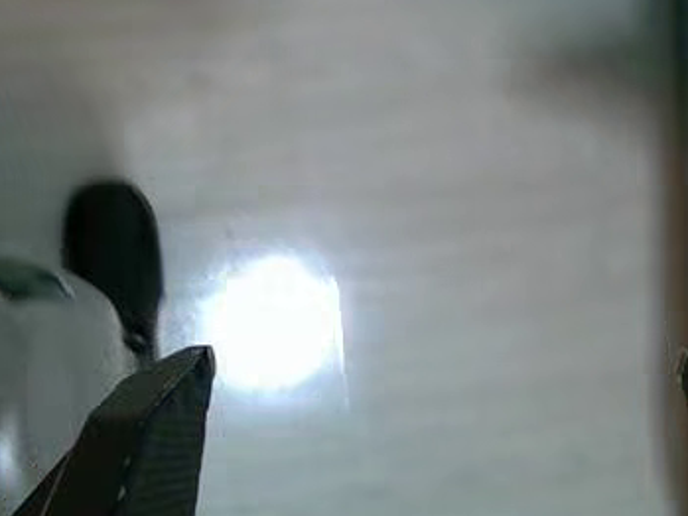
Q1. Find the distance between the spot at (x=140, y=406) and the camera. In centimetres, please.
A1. roughly 8.9 cm

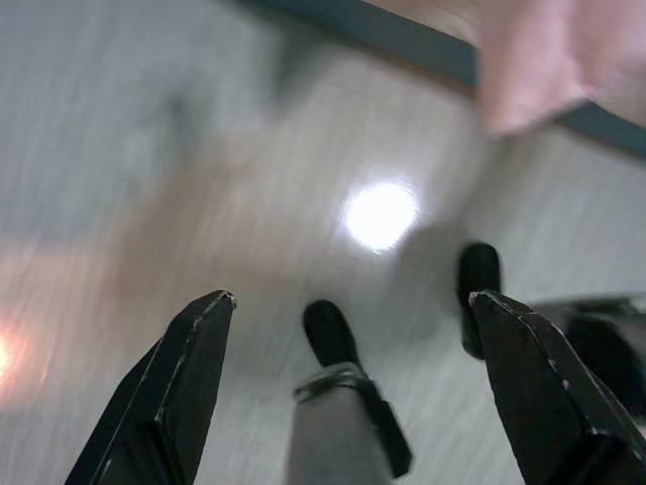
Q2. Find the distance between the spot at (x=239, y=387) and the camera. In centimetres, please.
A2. roughly 65.0 cm

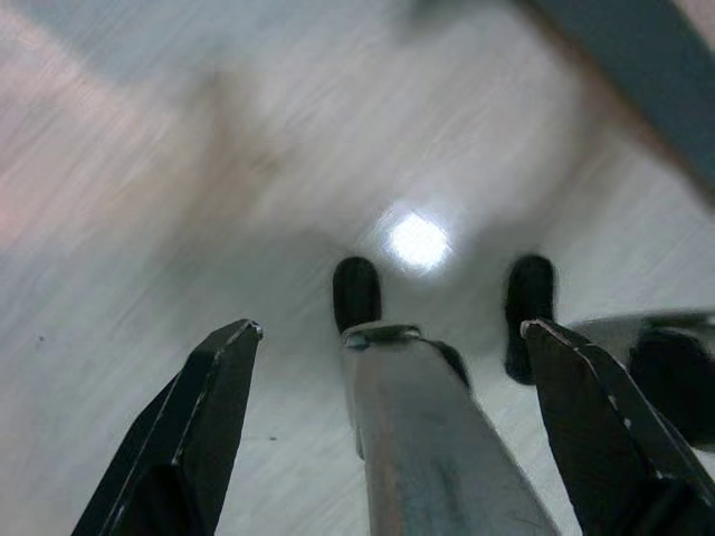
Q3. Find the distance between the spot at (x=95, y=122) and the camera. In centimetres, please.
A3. roughly 59.5 cm

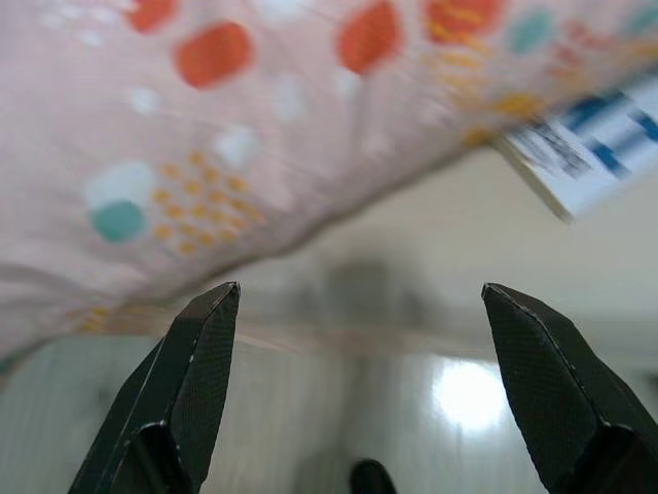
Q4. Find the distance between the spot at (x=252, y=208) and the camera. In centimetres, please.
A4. roughly 23.9 cm

